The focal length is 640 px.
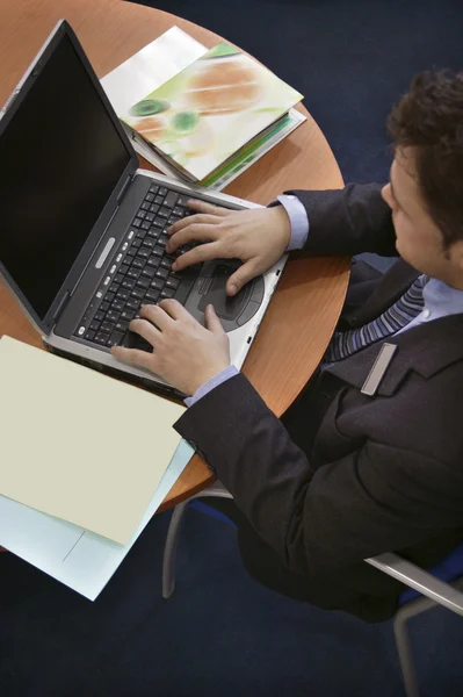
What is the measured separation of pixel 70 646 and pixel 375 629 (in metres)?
0.70

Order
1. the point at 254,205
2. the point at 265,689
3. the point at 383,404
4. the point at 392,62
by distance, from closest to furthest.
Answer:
the point at 383,404 < the point at 254,205 < the point at 265,689 < the point at 392,62

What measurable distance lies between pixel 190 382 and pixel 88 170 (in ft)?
1.15

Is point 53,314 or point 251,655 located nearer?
point 53,314

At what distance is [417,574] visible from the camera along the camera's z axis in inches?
32.2

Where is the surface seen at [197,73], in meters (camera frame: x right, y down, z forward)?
(-0.06, -0.48, 1.12)

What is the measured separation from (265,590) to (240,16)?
1963 mm

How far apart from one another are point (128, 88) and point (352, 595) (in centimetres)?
92

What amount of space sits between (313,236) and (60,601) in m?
1.03

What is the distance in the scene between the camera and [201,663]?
143cm

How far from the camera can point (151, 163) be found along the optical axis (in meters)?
1.08

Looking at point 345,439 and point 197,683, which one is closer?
point 345,439

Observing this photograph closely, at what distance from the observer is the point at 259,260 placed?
97 centimetres

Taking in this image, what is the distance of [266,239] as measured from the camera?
3.20ft

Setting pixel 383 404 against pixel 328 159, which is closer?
pixel 383 404

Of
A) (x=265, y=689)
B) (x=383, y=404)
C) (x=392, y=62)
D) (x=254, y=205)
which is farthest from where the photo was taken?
(x=392, y=62)

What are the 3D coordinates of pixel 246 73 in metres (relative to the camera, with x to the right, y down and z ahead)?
(0.03, -0.48, 1.11)

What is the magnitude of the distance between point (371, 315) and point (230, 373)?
32cm

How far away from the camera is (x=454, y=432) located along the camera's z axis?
73cm

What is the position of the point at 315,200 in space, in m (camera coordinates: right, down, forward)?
(0.13, -0.24, 1.03)

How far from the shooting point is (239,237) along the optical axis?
0.97 metres

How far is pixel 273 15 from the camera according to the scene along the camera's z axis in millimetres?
2320

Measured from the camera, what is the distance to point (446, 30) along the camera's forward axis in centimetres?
231
